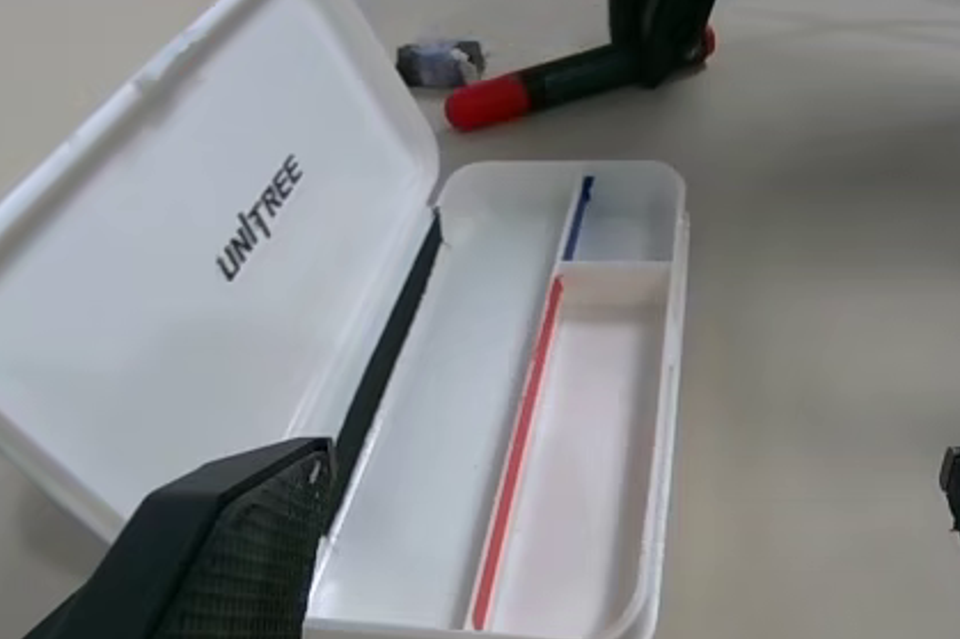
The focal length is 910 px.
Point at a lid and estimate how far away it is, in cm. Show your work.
Location: (172, 301)
Edge pixels: (83, 127), (347, 401)
Apparent size = sqrt((347 - 83)**2 + (401 - 127)**2) = 380 px
Real size ~ 9.0 cm
Depth = focal length * real size / apparent size = 910 * 9.0 / 380 = 21.6 cm
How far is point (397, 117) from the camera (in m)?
0.301
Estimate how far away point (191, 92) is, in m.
0.216
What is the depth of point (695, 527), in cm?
21.9
